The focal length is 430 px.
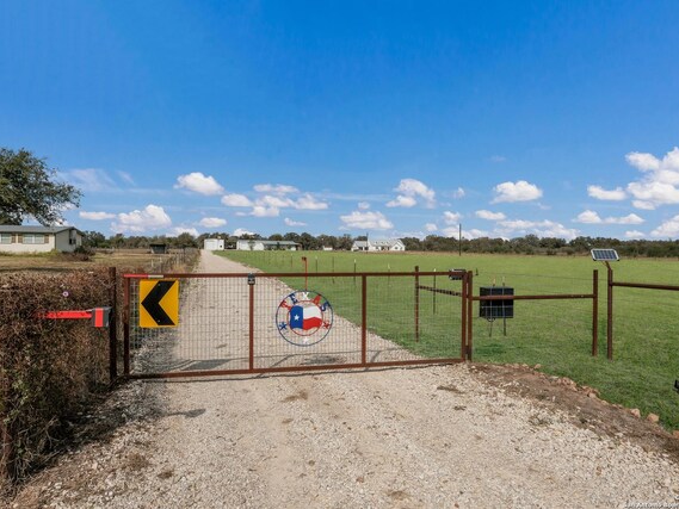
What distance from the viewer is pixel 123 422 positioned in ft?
15.4

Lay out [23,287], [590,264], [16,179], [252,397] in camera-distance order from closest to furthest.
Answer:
[23,287] < [252,397] < [16,179] < [590,264]

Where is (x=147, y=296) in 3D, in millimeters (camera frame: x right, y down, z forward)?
(-2665, 583, 6015)

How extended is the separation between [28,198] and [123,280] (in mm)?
27124

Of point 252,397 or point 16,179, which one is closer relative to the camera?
point 252,397

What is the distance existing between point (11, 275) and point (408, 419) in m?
4.41

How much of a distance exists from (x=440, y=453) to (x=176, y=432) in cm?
269

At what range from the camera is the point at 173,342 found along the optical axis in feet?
29.1

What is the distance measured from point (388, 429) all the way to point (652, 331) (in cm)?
970

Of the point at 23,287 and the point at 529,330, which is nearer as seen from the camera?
the point at 23,287

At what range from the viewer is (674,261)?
6332cm

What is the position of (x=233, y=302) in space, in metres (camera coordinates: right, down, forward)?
(-3.82, 1.73, 15.58)

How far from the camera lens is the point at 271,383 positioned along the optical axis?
6200 mm

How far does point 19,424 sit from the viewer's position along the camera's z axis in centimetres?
346

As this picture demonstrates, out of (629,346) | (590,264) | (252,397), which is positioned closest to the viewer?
(252,397)

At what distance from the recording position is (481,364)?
7136mm

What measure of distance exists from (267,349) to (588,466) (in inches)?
225

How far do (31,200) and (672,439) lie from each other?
33123mm

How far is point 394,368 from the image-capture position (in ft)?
22.8

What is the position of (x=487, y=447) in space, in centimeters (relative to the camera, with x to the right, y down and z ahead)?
(144, 188, 418)

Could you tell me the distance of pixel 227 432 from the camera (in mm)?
4507

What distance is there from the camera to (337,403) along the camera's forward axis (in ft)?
17.6

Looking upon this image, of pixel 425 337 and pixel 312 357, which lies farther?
pixel 425 337
